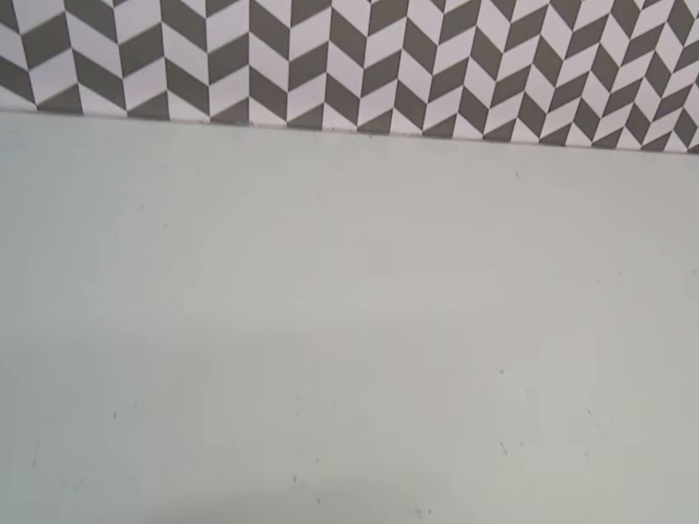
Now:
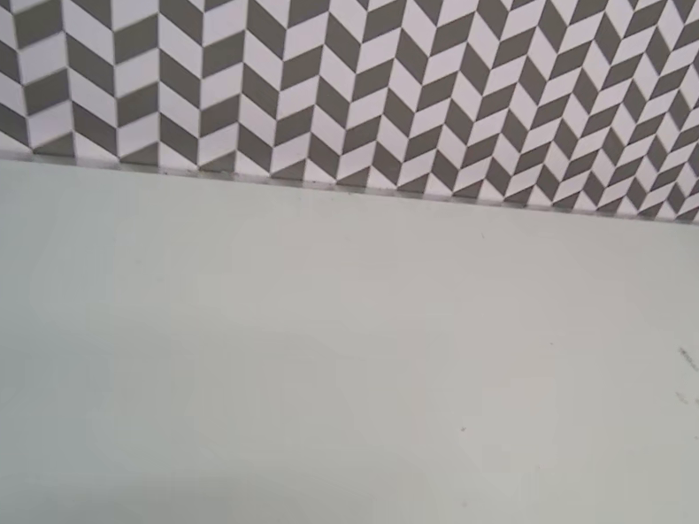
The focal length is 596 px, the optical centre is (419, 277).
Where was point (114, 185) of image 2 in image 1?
[119, 136]
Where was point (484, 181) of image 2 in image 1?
[517, 121]
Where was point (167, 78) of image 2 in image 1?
[170, 18]
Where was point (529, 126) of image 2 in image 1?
[564, 54]
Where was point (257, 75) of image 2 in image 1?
[264, 10]
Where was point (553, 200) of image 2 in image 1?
[593, 139]
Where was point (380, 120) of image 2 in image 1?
[401, 56]
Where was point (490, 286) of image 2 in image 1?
[527, 225]
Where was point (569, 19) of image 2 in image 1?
out of view
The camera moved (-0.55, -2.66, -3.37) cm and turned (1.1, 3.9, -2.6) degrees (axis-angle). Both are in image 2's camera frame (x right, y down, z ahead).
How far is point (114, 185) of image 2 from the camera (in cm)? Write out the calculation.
Match in image 1: (119, 136)
Lens distortion: small, but non-square pixels can throw off triangulation
Depth ≈ 38.0 cm
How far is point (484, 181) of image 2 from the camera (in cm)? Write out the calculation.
Match in image 1: (517, 121)
Lens distortion: small, but non-square pixels can throw off triangulation
Depth ≈ 51.7 cm
